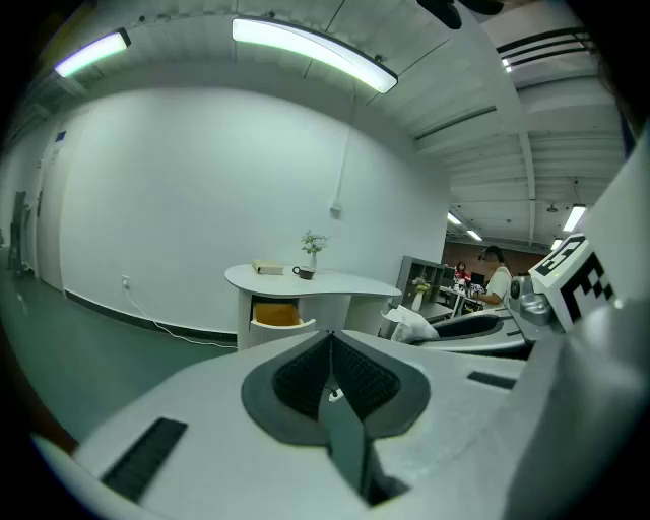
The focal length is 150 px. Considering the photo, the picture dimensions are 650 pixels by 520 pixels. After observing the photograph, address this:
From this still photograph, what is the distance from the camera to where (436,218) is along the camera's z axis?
2027 millimetres

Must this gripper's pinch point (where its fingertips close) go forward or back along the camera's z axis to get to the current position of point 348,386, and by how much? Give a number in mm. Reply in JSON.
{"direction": "back", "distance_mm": 30}

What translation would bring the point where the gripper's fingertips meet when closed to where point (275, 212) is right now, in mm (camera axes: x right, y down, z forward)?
(-422, -408, 1036)

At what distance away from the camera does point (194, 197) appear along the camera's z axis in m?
0.878

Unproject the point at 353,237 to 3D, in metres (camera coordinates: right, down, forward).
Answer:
(0.249, -0.199, 1.463)

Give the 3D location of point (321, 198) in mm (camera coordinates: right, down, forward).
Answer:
(-59, -515, 1280)

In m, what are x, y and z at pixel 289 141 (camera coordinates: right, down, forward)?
(-0.322, -0.976, 1.088)

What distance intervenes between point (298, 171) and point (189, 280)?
4.055 feet

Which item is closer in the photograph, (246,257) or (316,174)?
(246,257)

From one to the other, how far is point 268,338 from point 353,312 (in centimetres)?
78.0

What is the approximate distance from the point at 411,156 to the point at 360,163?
92.4cm

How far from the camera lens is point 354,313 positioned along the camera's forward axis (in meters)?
1.128

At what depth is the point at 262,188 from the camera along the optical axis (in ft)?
3.523

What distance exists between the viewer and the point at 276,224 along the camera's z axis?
116.3 cm

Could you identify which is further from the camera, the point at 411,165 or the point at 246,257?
the point at 411,165

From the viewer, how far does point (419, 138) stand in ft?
5.390

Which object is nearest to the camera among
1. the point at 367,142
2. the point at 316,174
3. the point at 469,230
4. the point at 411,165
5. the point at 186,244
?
the point at 186,244

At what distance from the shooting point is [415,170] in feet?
5.657

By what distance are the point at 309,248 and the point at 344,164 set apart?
3.012 feet

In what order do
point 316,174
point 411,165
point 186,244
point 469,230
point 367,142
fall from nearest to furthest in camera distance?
point 186,244 → point 316,174 → point 367,142 → point 411,165 → point 469,230

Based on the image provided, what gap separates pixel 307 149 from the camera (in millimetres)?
1158

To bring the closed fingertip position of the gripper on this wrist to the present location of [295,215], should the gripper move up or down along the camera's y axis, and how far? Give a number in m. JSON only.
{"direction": "up", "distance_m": 0.396}

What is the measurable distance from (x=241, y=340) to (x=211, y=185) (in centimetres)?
109.8

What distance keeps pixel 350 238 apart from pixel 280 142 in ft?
3.449

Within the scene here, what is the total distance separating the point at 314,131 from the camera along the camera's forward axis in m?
1.150

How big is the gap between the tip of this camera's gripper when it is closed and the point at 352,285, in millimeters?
928
